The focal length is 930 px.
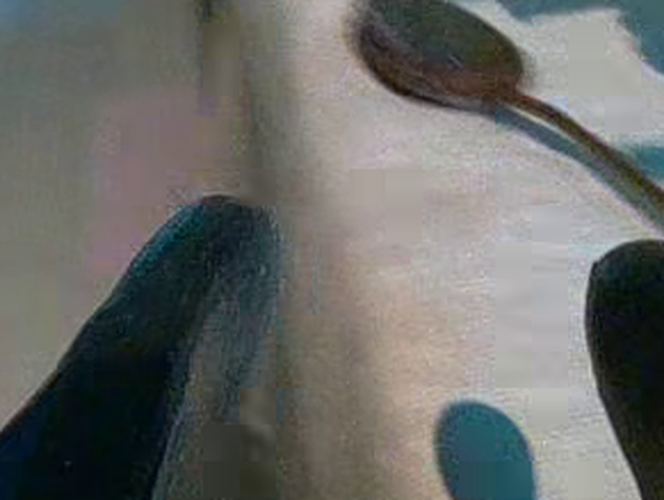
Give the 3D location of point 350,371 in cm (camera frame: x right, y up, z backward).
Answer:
(0.4, -2.5, -19.2)

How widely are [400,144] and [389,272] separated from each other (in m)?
0.046

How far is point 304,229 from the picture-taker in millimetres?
234

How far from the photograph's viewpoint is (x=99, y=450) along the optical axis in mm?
65

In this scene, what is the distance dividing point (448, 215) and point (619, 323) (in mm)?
118

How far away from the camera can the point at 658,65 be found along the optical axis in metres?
0.265

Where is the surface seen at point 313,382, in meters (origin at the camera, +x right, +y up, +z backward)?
(-0.004, -0.029, -0.208)

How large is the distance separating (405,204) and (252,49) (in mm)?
134

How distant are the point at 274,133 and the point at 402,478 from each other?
0.133m

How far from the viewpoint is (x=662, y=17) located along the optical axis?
0.944 ft

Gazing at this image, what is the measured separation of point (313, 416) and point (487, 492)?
2.09 inches

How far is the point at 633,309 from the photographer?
0.308ft

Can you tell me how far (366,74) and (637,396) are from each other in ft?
0.596

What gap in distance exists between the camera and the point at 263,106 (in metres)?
0.297

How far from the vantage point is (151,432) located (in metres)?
0.065

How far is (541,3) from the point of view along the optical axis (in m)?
0.295

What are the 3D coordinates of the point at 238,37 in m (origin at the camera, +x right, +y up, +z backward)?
(-0.036, 0.083, -0.358)

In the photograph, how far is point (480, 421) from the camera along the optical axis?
6.74 inches
